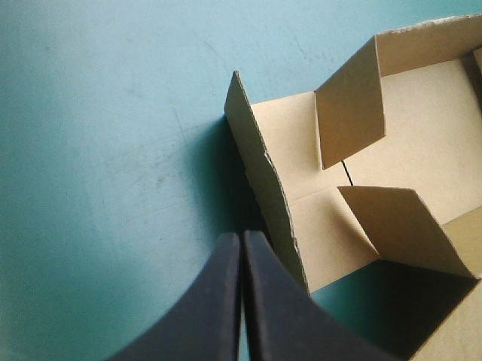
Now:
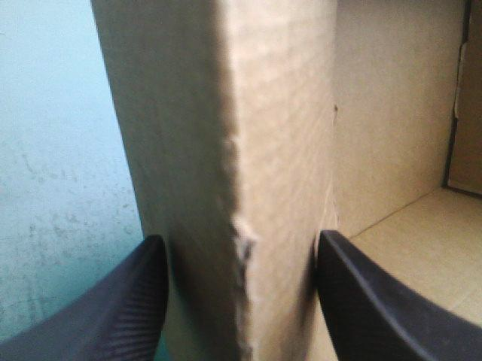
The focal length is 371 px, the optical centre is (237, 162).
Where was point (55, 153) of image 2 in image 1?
[314, 37]
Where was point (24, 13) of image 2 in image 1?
out of view
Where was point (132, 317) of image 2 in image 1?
on the gripper
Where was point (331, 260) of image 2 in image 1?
on the gripper
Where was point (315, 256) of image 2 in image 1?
on the gripper
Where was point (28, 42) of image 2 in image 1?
out of view
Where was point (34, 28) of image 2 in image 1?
out of view
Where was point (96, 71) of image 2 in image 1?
out of view
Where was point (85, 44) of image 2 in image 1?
out of view
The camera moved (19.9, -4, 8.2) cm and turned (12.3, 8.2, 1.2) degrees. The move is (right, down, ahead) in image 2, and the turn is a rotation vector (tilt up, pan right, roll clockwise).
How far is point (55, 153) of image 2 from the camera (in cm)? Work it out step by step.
Match in image 1: (314, 37)
Lens distortion: small
With the camera's turn undone = (314, 37) rotated by (-12.3, -8.2, -1.2) degrees = (256, 122)
Disparity in x = 256 - 55 = 201 px
Pixels from centre = 256 - 237 = 19 px
Depth = (focal length * move right - pixels from centre * move ahead) / disparity = (371 * 19.9 - 19 * 8.2) / 201 = (7382.9 - 155.8) / 201 = 7227.1 / 201 = 36.0 cm
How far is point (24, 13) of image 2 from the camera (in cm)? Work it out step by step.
Match in image 1: out of view, so can't triangulate
Estimated depth ~ 42.2 cm
